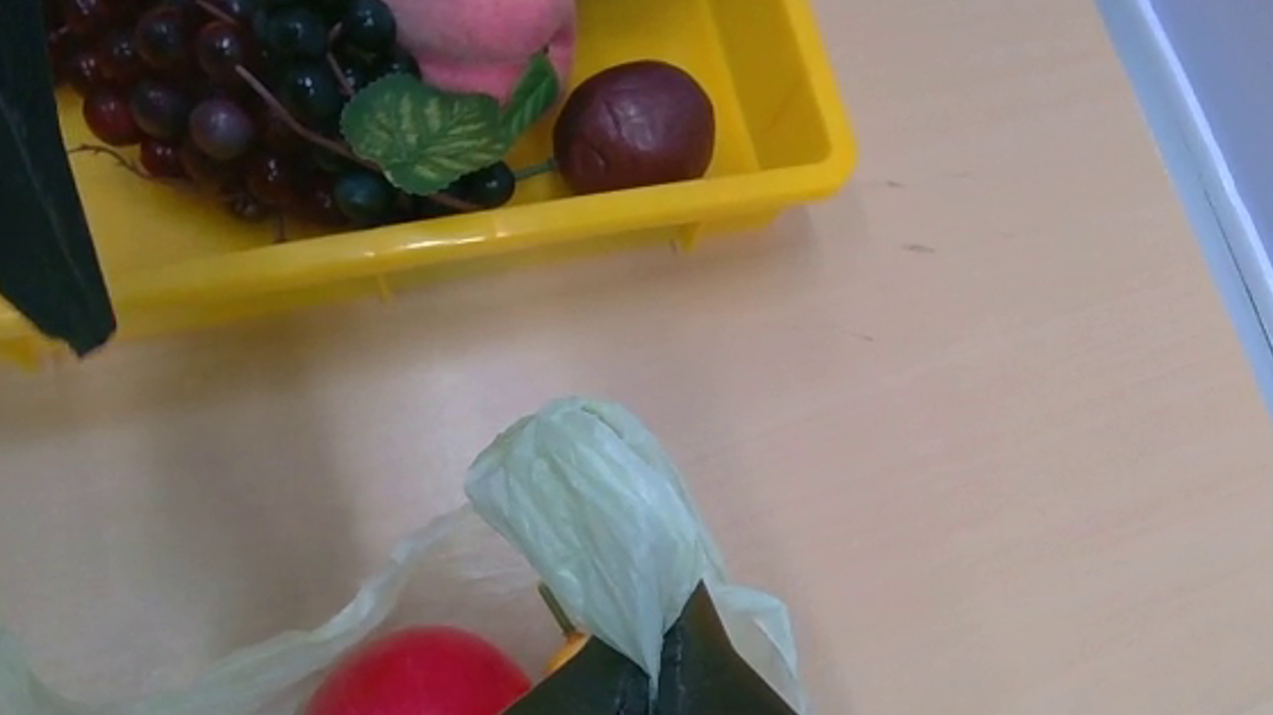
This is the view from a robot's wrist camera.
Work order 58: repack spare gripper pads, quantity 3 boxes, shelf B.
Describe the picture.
A dark gripper pinches a pale plastic bag with a red round item in it, on a wooden table near a yellow tray of grapes and other fruit.
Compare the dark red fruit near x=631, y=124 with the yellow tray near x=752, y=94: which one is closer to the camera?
dark red fruit
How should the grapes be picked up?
gently, by the stem
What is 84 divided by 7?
12
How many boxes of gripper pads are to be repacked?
The work order asks for 3 boxes.
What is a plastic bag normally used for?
carrying things
